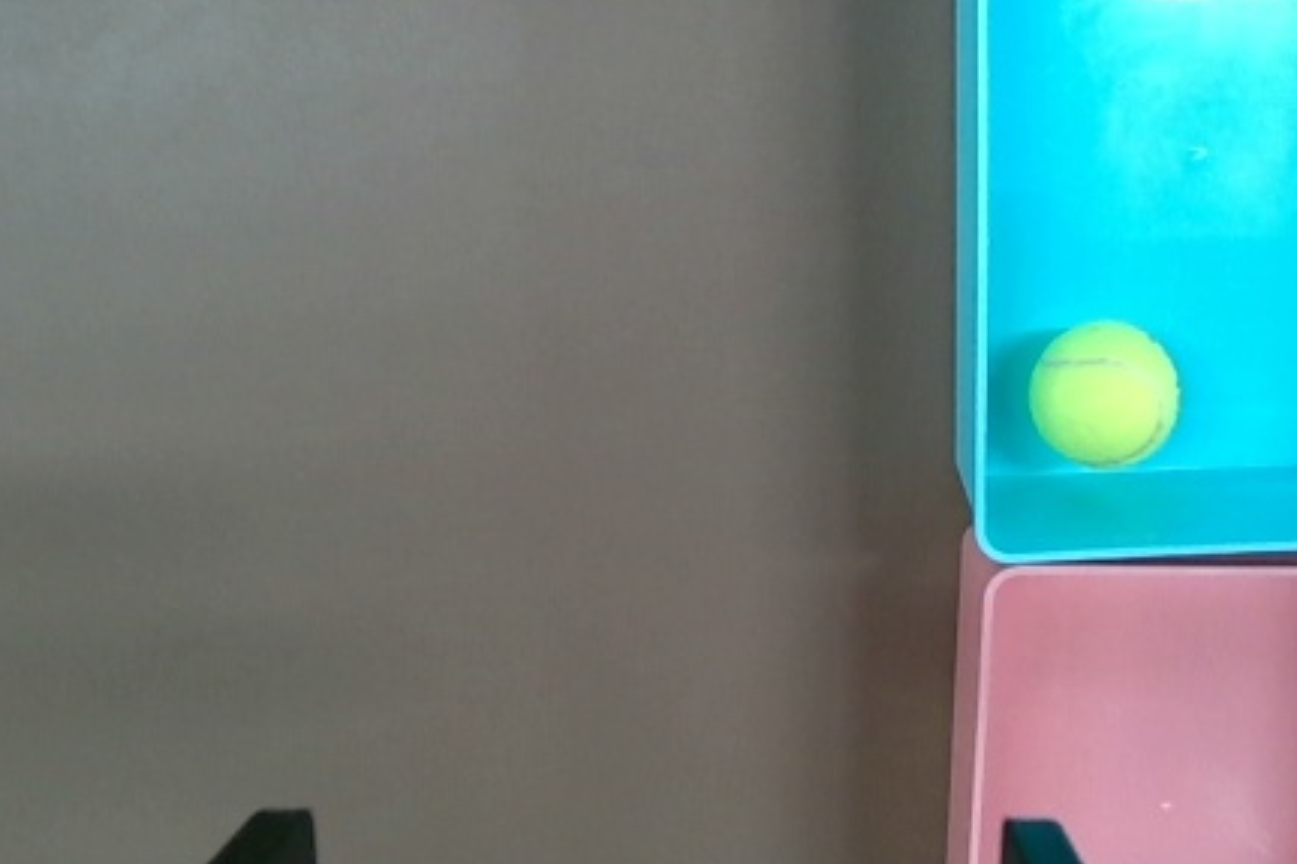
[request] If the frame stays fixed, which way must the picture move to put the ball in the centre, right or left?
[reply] left
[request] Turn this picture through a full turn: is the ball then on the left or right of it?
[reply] right
